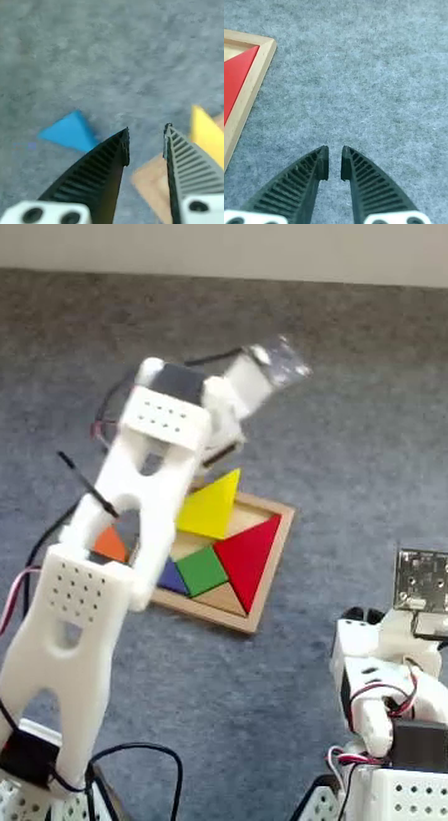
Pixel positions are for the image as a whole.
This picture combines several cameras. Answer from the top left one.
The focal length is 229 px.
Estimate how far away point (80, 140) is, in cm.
15.4
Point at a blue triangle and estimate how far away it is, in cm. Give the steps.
Position in the image: (71, 133)
Opposite edges: (58, 121), (76, 149)
Apparent size = √((76 − 58)² + (149 − 121)²) = 33 px
Real size ≈ 2.3 cm
Depth = focal length × real size / apparent size = 229 × 2.3 / 33 = 16.0 cm
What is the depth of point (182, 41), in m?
0.138
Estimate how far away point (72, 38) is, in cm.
15.2
